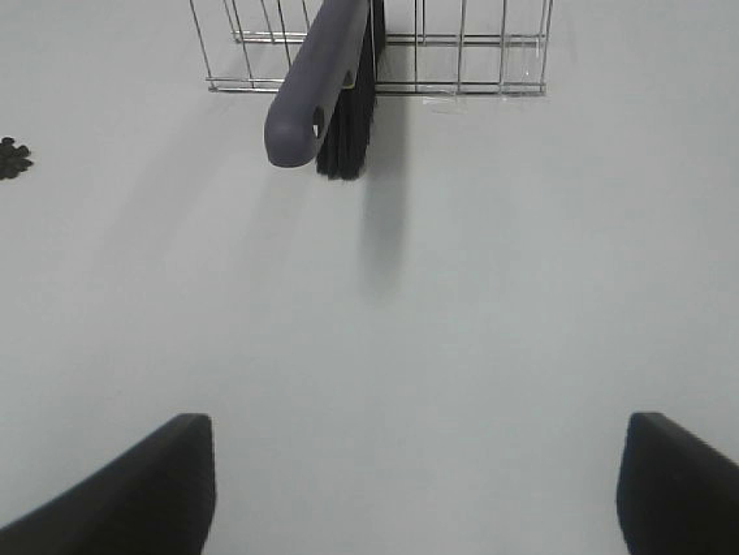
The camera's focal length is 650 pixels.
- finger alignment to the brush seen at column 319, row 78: Left 49 mm, then up 52 mm
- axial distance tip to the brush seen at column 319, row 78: 287 mm
